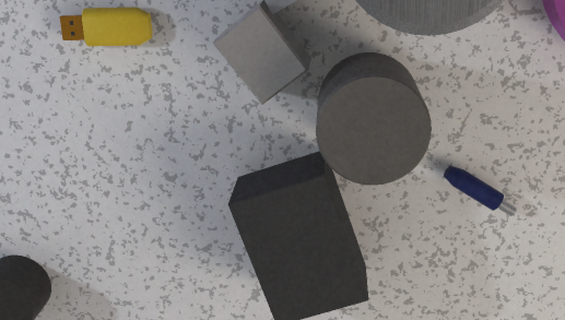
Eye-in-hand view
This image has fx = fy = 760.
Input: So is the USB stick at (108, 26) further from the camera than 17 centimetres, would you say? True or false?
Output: True
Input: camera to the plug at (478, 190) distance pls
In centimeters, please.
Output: About 39.5 centimetres
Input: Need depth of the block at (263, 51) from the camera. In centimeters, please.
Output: About 35.5 centimetres
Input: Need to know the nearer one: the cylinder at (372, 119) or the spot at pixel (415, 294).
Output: The cylinder at (372, 119)
